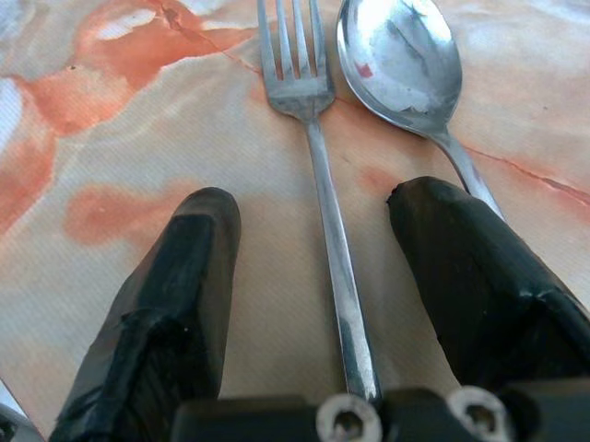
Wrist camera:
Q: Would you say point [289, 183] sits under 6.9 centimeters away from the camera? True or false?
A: false
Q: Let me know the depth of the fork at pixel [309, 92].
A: roughly 12.4 centimeters
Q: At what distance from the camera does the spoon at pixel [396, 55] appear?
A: roughly 11.8 centimeters
